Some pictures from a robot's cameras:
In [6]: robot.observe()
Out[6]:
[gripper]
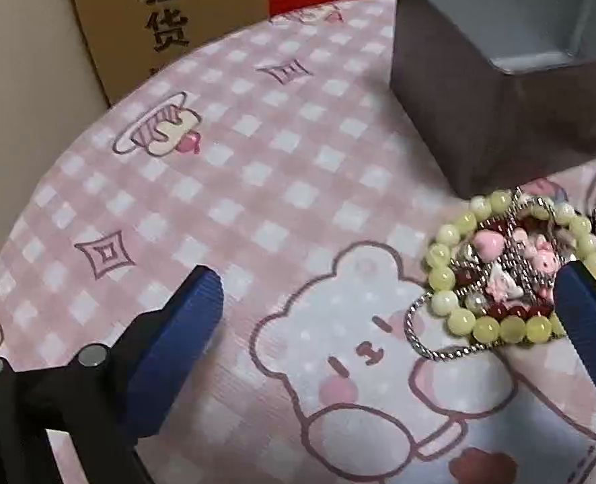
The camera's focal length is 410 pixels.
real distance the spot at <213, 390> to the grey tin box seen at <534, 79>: 15.2 cm
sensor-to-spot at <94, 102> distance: 90.8 cm
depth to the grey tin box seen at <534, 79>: 11.4 cm
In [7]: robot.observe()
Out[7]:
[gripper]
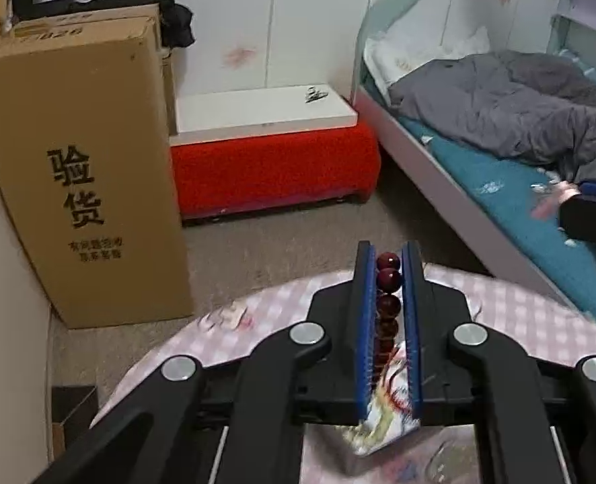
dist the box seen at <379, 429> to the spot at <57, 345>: 112.1 cm
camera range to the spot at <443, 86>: 130.3 cm
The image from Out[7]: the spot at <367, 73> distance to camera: 149.9 cm
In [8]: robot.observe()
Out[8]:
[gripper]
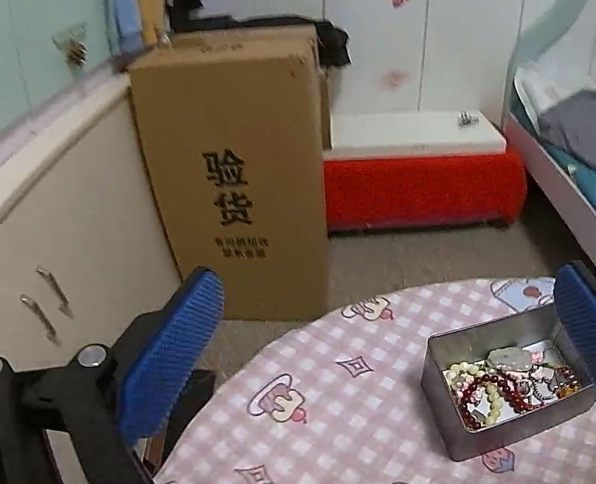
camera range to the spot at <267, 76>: 81.9 cm
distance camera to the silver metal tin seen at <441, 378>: 28.8 cm
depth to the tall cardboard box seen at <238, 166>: 97.6 cm
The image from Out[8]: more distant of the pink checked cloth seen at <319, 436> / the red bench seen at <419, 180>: the red bench
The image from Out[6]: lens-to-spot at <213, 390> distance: 13.6 cm
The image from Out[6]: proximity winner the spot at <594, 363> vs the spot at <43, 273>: the spot at <594, 363>
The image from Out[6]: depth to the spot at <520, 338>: 12.6 cm
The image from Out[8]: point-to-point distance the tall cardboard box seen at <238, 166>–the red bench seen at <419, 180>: 67.6 cm
